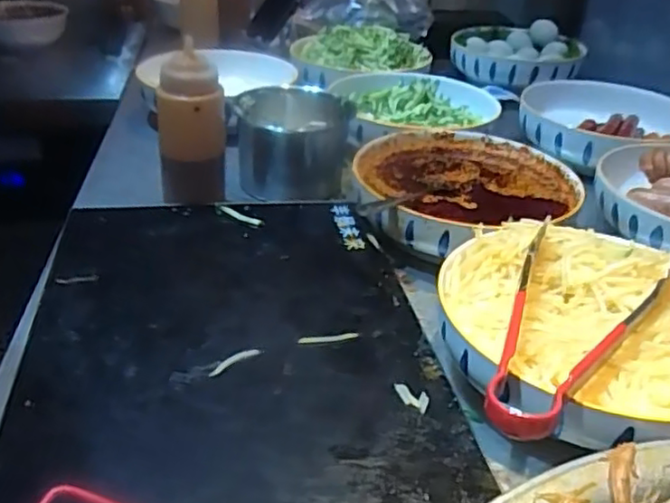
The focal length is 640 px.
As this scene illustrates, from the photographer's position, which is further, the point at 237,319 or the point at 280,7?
the point at 280,7

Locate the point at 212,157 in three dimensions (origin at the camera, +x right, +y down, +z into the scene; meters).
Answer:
(-0.123, -0.093, 0.634)

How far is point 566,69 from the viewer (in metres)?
1.075

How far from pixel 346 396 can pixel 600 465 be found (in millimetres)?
159

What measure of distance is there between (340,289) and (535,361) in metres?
0.180

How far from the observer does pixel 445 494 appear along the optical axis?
0.379 metres

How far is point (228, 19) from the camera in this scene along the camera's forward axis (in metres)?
1.247

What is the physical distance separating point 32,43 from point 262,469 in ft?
3.590

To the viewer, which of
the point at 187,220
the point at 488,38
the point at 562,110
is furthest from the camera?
the point at 488,38

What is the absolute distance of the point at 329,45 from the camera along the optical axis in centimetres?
103.4

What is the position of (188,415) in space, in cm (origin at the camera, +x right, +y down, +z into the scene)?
(-9.5, 10.7, 41.2)

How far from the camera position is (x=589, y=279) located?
1.692 ft

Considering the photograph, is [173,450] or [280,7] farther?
[280,7]

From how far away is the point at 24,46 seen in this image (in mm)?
1162

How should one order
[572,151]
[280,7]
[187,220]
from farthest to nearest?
[280,7]
[572,151]
[187,220]

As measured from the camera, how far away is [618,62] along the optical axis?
1.131m

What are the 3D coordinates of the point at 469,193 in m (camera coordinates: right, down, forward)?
(0.135, -0.059, 0.656)

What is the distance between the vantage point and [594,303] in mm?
499

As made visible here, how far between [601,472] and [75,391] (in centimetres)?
32.4

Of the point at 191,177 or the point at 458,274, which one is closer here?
the point at 458,274

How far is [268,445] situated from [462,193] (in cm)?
35.9

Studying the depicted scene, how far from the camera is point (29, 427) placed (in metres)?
0.387

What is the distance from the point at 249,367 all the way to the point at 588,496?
226mm
